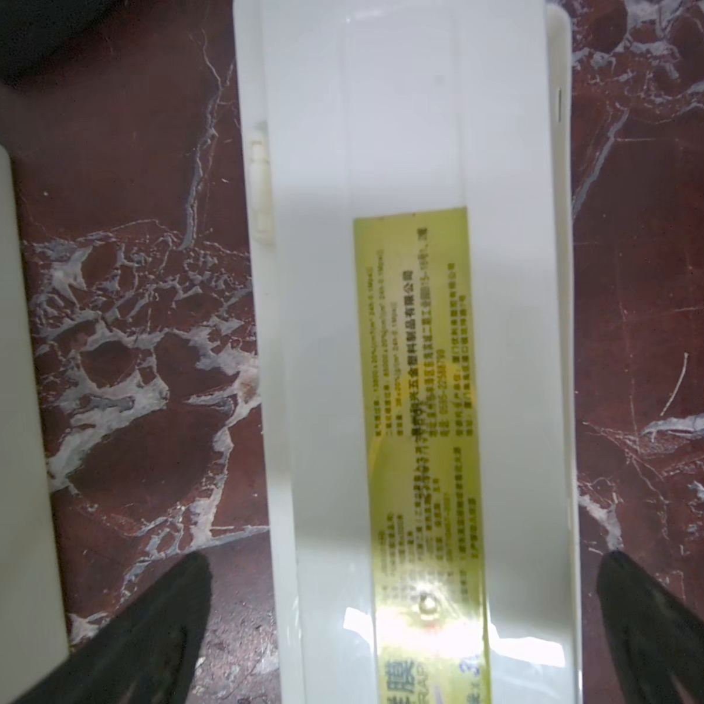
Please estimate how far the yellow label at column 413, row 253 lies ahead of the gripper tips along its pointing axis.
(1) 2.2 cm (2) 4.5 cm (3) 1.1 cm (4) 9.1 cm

(2)

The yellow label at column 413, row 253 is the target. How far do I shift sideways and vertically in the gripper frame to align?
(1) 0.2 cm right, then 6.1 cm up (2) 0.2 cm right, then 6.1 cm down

(1)

